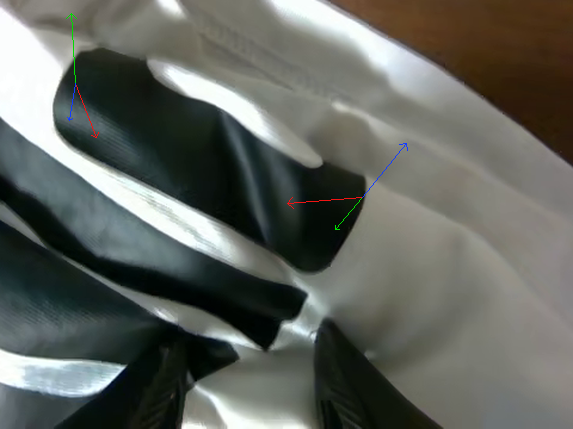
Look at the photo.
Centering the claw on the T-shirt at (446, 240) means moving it 4.7 centimetres to the right and 2.6 centimetres up.
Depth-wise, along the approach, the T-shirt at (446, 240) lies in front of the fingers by 1.0 centimetres.
